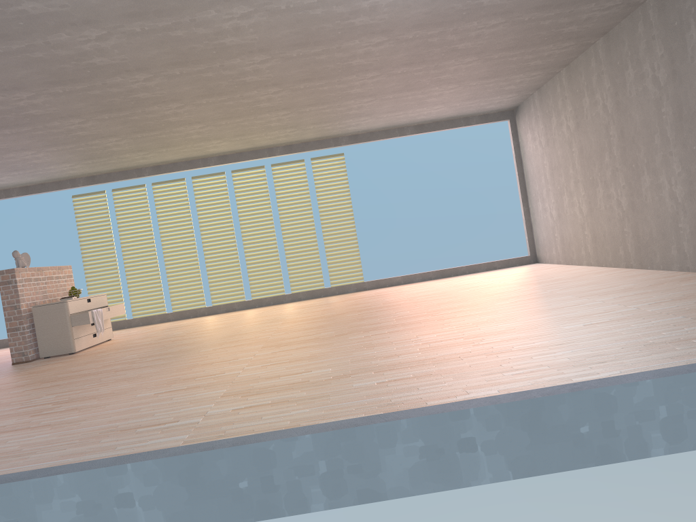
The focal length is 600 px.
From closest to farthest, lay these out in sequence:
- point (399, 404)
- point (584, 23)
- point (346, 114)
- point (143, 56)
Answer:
point (399, 404) < point (143, 56) < point (584, 23) < point (346, 114)

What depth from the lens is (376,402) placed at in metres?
2.63

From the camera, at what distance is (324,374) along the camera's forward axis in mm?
3398

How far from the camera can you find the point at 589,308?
4274mm

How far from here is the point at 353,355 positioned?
3889 mm

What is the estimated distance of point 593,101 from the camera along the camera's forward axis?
6.77 meters

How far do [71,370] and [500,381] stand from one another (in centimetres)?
422

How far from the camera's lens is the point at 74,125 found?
6.51 meters

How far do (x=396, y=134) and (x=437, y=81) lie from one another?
249 cm

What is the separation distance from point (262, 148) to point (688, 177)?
614 cm

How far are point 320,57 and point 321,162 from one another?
405cm

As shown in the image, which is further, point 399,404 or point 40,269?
point 40,269

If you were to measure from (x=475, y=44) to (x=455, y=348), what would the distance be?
3.57 metres

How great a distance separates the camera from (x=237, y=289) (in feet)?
31.6

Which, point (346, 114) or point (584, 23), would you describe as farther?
point (346, 114)

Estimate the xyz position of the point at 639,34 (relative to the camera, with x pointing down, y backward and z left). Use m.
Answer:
(-2.11, -5.62, -2.72)

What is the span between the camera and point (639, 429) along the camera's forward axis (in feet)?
6.04

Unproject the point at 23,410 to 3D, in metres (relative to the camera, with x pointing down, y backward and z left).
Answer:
(0.94, -3.79, 2.04)

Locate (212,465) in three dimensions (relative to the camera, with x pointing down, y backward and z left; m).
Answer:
(0.62, -1.83, 0.41)

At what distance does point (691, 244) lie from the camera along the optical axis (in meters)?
5.32

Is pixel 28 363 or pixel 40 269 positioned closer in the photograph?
pixel 28 363

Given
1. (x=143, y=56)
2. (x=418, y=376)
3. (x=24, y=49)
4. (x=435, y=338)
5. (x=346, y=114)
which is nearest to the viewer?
(x=418, y=376)

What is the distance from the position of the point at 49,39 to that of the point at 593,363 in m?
4.08
